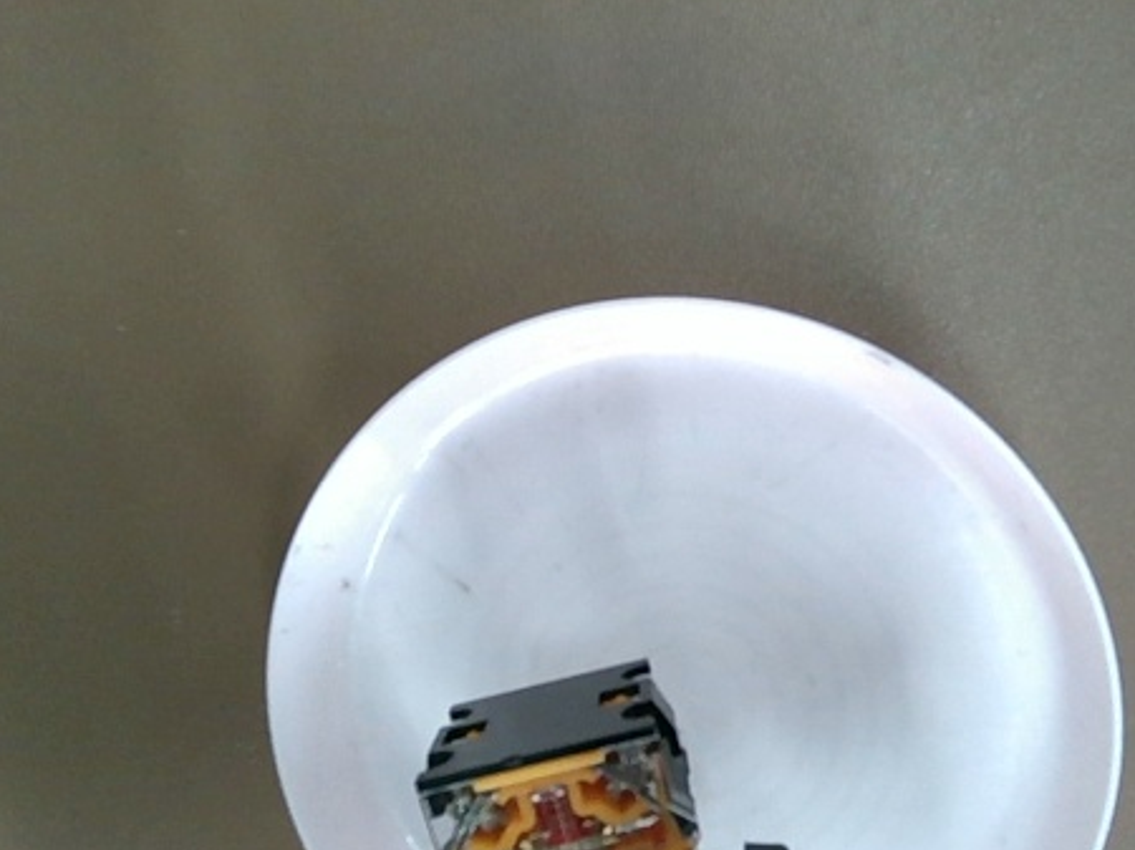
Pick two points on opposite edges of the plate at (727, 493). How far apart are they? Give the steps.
Actual span ≈ 18.0 cm
Edges: (282, 581), (1119, 693)
Apparent span = √((1119 − 282)² + (693 − 581)²) = 844 px
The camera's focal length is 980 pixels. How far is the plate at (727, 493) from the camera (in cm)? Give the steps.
Distance = focal length × actual span / apparent span = 980 × 18.0 / 844 = 20.9 cm
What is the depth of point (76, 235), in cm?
22.3
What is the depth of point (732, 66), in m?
0.20
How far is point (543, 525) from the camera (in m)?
0.22
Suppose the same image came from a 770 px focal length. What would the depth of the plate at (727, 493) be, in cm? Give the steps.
Distance = focal length × actual span / apparent span = 770 × 18.0 / 844 = 16.4 cm
